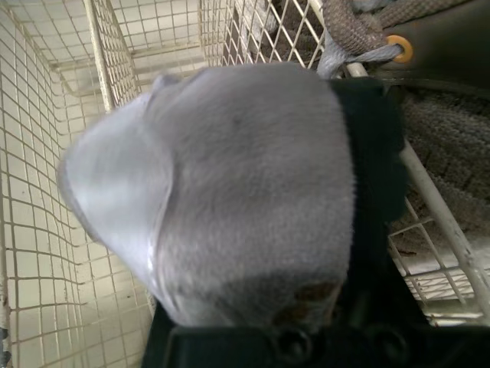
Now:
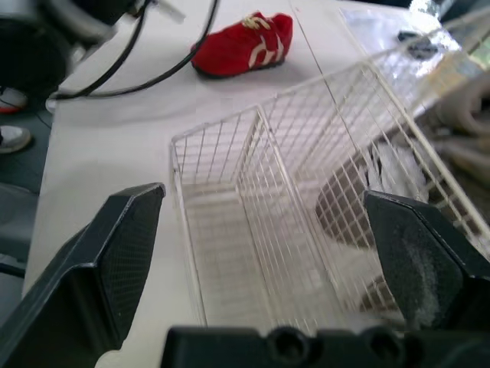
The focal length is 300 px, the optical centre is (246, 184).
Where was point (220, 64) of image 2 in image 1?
out of view
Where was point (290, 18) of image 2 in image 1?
out of view
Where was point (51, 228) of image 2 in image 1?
out of view
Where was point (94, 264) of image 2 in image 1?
on the gripper
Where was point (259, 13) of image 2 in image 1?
out of view
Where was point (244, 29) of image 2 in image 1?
out of view
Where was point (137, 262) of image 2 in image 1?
on the gripper
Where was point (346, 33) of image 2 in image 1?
out of view
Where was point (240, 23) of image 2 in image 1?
out of view
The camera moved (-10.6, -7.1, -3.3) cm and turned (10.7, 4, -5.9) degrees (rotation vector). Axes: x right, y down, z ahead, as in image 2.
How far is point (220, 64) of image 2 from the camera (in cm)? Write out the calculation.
Same point in image 1: out of view, so can't triangulate
Estimated depth ≈ 38.4 cm
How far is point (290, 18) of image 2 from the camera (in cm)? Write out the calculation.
Same point in image 1: out of view, so can't triangulate
Estimated depth ≈ 42.3 cm
